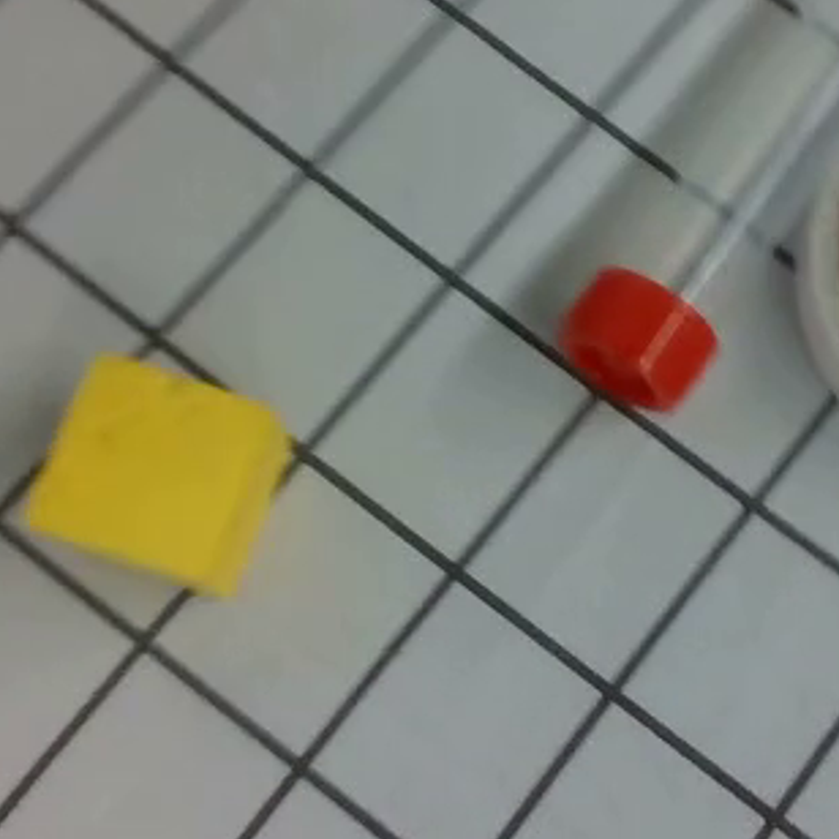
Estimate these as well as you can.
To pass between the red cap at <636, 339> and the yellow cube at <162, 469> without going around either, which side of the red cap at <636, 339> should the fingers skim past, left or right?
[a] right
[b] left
b
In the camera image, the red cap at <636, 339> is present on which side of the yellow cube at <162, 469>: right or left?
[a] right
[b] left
a
